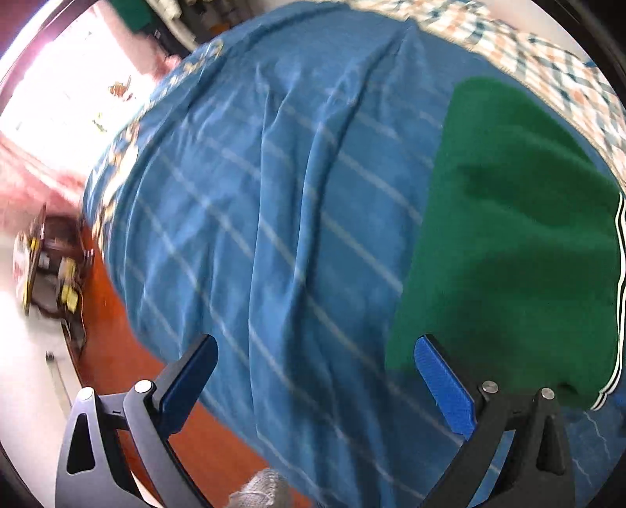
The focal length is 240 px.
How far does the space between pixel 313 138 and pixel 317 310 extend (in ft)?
0.67

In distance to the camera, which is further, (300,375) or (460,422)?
(300,375)

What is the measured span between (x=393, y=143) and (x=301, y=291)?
19.9 cm

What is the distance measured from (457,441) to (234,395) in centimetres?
23.8

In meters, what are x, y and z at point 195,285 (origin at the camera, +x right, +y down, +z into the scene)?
(-0.130, 0.019, 0.248)

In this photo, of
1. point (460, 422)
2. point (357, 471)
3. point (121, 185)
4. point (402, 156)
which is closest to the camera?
point (460, 422)

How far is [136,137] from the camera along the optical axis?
357 millimetres

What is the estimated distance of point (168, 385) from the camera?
0.07 meters

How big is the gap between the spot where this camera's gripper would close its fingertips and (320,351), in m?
0.09

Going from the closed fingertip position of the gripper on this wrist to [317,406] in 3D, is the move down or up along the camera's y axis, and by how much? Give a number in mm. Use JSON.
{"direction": "down", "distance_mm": 92}

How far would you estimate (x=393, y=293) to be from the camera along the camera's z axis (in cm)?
20.7

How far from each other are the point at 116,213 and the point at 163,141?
153 millimetres

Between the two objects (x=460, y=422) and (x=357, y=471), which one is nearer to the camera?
(x=460, y=422)

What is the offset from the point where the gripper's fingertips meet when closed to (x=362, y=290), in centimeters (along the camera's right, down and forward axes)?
(4.6, -1.5, 8.3)

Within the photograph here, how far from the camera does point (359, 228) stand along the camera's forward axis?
0.747 ft

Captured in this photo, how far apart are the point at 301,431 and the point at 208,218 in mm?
257

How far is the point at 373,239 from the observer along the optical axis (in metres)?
0.22

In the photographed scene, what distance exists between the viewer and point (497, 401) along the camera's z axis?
5.4 centimetres

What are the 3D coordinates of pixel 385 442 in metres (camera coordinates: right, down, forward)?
(0.070, 0.166, 0.177)

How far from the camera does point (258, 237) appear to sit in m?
0.24

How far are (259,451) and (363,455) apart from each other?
10.8cm

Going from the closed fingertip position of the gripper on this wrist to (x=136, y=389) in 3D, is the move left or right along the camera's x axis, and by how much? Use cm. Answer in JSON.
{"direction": "left", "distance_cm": 6.4}

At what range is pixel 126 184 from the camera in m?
0.31

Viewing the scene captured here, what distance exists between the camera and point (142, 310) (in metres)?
0.26

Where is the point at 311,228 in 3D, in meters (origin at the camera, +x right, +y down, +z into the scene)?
(-0.001, -0.040, 0.235)

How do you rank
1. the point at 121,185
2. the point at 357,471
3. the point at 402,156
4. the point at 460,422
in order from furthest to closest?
1. the point at 121,185
2. the point at 402,156
3. the point at 357,471
4. the point at 460,422
